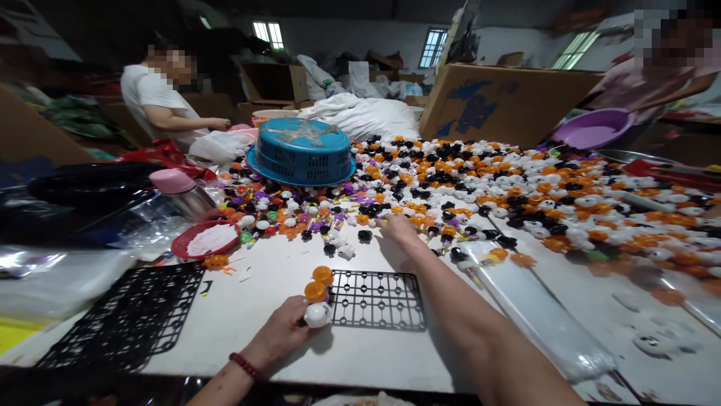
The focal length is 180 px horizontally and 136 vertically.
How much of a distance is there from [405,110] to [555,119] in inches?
30.94

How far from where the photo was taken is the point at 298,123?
60.1cm

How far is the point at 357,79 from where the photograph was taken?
113.53 inches

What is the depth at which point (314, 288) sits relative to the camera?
280mm

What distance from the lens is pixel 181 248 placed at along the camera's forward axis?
1.485 ft

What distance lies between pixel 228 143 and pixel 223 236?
491mm

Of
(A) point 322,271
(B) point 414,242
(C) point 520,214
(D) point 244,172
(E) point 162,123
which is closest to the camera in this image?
(A) point 322,271

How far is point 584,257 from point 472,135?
3.052 ft

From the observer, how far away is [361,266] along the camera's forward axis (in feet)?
1.410

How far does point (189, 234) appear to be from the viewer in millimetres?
480

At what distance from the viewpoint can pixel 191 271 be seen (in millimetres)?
412

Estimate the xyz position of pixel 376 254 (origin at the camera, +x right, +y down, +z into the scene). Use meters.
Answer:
(0.057, 0.177, 0.472)

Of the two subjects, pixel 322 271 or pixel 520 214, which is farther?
pixel 520 214

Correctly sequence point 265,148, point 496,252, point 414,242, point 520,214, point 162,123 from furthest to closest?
point 162,123, point 520,214, point 265,148, point 496,252, point 414,242

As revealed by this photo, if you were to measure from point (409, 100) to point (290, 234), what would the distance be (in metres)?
2.589

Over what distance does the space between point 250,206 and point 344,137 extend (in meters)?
0.424

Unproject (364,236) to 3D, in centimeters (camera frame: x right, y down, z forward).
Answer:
(2.6, 11.9, 49.1)

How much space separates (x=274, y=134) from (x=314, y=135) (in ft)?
0.394

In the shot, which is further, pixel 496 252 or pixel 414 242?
pixel 496 252

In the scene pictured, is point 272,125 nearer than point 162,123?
Yes

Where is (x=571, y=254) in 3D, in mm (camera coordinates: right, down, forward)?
(587, 183, 485)

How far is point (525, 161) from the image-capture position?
0.694 m

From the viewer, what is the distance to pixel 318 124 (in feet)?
2.092
